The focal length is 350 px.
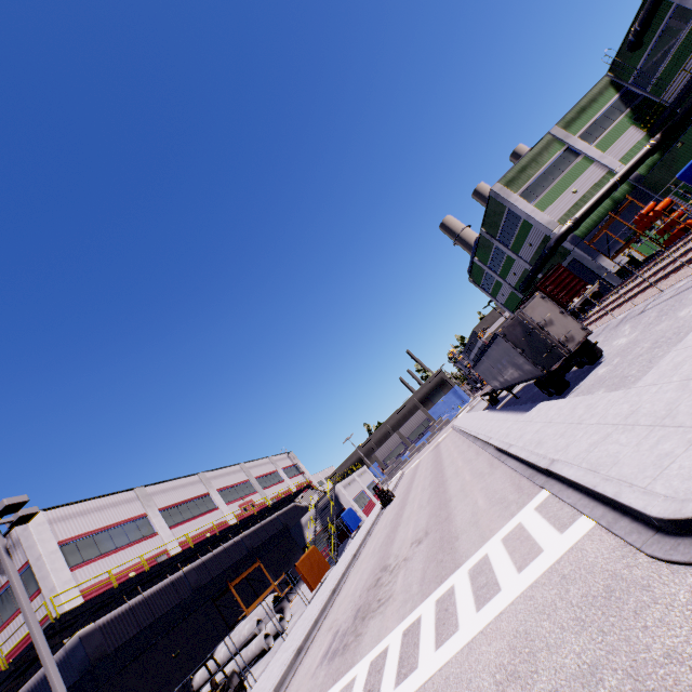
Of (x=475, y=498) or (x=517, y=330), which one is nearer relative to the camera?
(x=475, y=498)

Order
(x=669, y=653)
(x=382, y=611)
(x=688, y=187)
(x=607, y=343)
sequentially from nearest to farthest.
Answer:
(x=669, y=653) → (x=382, y=611) → (x=607, y=343) → (x=688, y=187)

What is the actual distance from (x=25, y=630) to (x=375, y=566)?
66.9 feet

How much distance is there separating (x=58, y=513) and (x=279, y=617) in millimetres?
15733

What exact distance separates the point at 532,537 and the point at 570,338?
36.4ft

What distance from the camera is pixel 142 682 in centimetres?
1905

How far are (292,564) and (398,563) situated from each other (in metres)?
28.7

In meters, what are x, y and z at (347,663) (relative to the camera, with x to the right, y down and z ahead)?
(0.04, 8.43, 9.20)

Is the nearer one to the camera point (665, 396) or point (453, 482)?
point (665, 396)

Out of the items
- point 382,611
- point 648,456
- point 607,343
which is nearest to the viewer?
point 648,456

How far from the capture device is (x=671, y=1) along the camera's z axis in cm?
2739

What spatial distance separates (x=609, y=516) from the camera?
5.44m

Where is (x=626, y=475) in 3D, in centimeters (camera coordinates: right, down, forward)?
(453, 209, 559)

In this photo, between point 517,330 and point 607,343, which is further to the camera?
point 607,343

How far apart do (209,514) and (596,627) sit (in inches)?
1390

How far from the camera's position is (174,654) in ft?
69.8

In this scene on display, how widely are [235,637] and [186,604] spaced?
183 inches

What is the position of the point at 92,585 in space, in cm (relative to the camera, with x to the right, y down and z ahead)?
(-1524, 1440, 2080)

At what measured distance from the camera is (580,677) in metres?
3.72

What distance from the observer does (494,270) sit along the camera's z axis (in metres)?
49.4

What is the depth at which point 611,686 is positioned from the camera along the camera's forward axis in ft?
11.1

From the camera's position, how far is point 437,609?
766 cm

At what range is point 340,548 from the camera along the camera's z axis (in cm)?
3591
